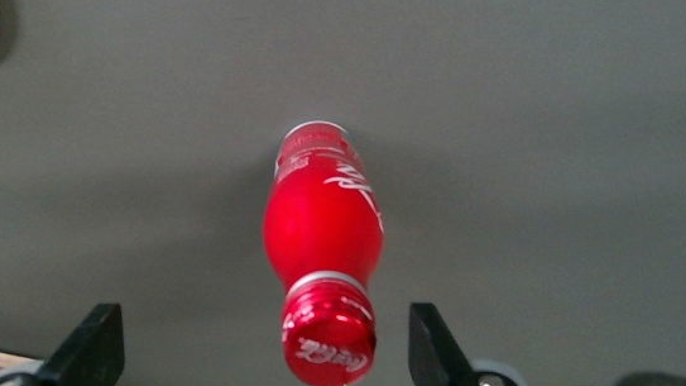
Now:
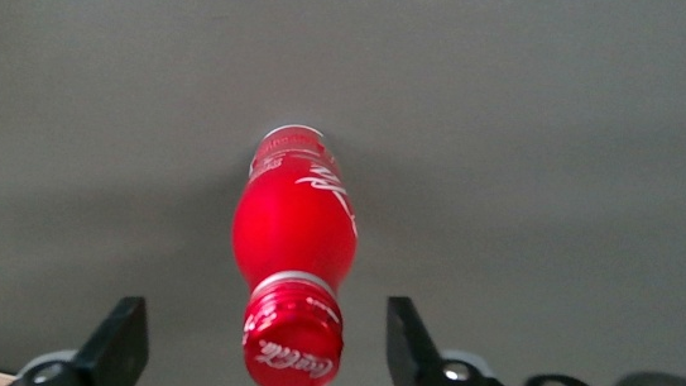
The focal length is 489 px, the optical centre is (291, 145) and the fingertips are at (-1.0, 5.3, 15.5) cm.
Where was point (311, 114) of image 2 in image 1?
[333, 110]
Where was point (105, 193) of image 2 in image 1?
[133, 186]
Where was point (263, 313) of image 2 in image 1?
[301, 312]
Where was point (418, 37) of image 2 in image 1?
[438, 32]
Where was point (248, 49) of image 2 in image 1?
[270, 48]
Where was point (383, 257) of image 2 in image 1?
[407, 248]
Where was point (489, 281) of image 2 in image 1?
[511, 270]
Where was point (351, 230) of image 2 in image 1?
[378, 228]
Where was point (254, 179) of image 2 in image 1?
[282, 178]
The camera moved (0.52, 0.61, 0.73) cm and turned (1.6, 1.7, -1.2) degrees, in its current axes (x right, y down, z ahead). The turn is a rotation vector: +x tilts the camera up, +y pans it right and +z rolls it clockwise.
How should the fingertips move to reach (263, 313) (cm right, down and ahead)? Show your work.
In image 1: (301, 312)
Lens distortion: small
Without the rotation = (301, 312) rotated by (-1.6, -1.7, 1.2) degrees = (283, 327)
Shift in x = 283 - 263 = 20 px
Pixels from centre = 283 - 291 = -8 px
Depth = (focal length * move right - pixels from centre * move ahead) / shift = (489 * 0.52 - (-8) * 0.73) / 20 = (254.28 - (-5.84)) / 20 = 260.12 / 20 = 13.0 cm
Right of the camera = (x - centre x) * depth / focal length = (263 - 291) * 13.0 / 489 = -0.7 cm
Down from the camera = (y - centre y) * depth / focal length = (313 - 145) * 13.0 / 489 = 4.5 cm
Offset = (right, down, depth) - fingertips = (-0.7, 4.5, 13.0) - (-1.0, 5.3, 15.5) = (0.3, -0.8, -2.5) cm
Would closing now pinch that exact spot? maybe
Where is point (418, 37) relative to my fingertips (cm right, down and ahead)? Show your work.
In image 1: (438, 32)
Lens distortion: small
Without the rotation = (438, 32) rotated by (-1.6, -1.7, 1.2) degrees = (424, 50)
Shift in y = 50 - 37 = 13 px
Pixels from centre = 50 - 145 = -95 px
Depth = (focal length * move down - pixels from centre * move ahead) / shift = (489 * 0.61 - (-95) * 0.73) / 13 = (298.29 - (-69.35)) / 13 = 367.64 / 13 = 28.3 cm
Right of the camera = (x - centre x) * depth / focal length = (418 - 291) * 28.3 / 489 = 7.3 cm
Down from the camera = (y - centre y) * depth / focal length = (37 - 145) * 28.3 / 489 = -6.3 cm
Offset = (right, down, depth) - fingertips = (7.3, -6.3, 28.3) - (-1.0, 5.3, 15.5) = (8.3, -11.6, 12.8) cm
Would closing now pinch that exact spot? no
